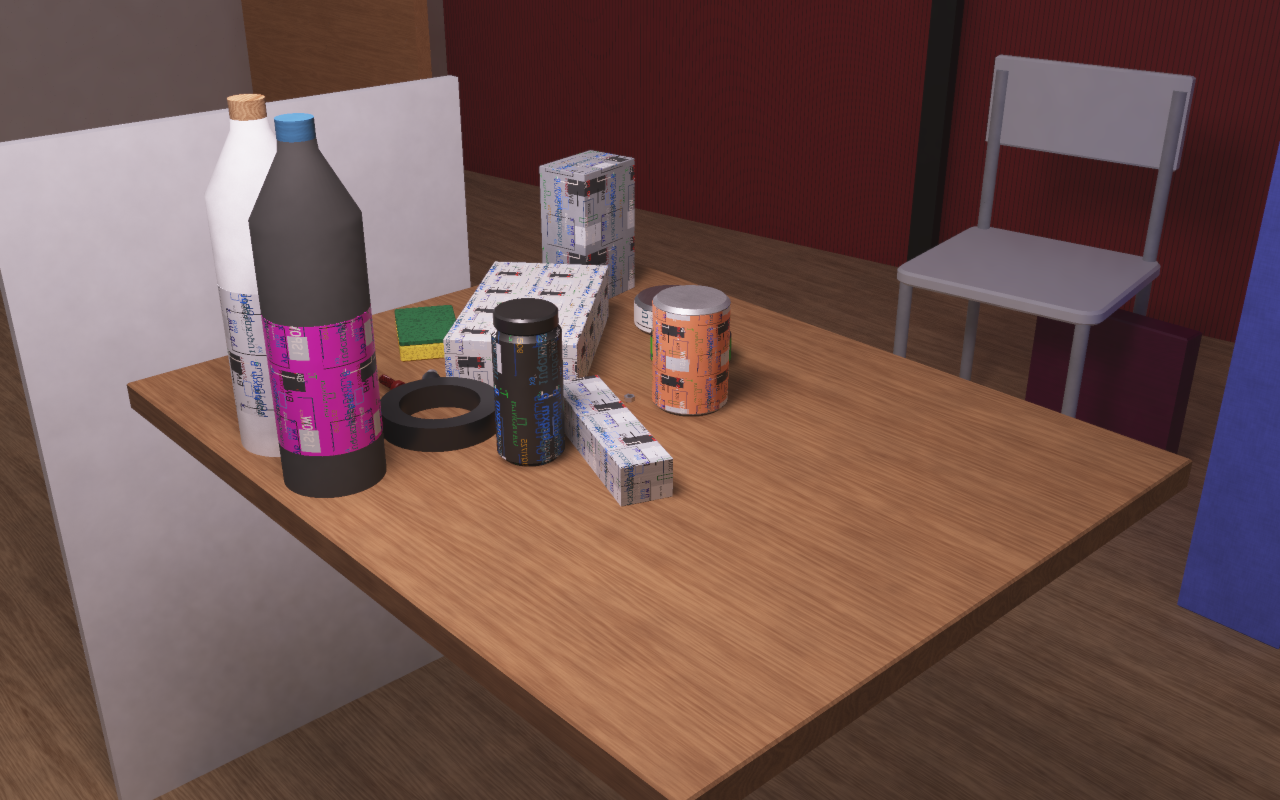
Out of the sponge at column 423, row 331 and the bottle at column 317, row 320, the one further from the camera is the sponge.
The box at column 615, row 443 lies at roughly 105 cm from the camera.
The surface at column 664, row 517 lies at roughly 101 cm from the camera.
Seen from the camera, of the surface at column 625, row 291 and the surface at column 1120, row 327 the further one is the surface at column 1120, row 327.
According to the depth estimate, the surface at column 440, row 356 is 131 cm from the camera.
